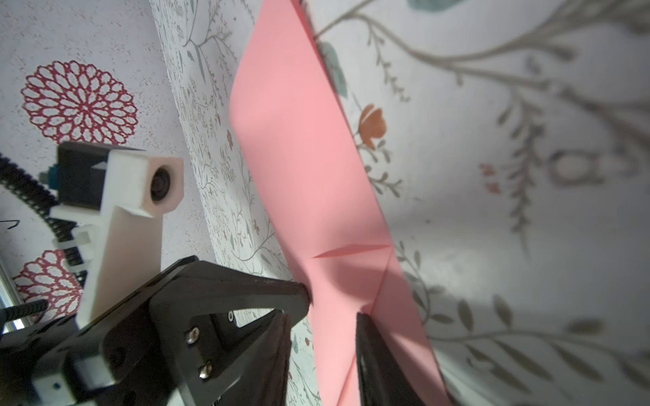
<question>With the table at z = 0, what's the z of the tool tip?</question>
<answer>The drop is 0.7 inches.</answer>
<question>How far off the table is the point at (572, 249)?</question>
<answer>It's 0.0 inches up.</answer>
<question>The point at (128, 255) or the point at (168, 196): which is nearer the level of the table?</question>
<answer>It's the point at (168, 196).</answer>
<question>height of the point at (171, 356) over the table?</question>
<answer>It's 2.9 inches up.</answer>
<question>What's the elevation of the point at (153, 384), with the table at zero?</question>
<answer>It's 3.4 inches up.</answer>
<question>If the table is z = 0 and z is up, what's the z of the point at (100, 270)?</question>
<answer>It's 3.6 inches up.</answer>
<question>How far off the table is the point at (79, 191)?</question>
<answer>Its height is 3.6 inches.</answer>
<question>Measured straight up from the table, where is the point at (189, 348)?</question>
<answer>Its height is 2.6 inches.</answer>
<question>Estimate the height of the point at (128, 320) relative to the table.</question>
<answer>Its height is 3.3 inches.</answer>
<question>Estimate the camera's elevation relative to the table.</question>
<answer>It's 2.2 inches up.</answer>
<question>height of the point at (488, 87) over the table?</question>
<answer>It's 0.0 inches up.</answer>
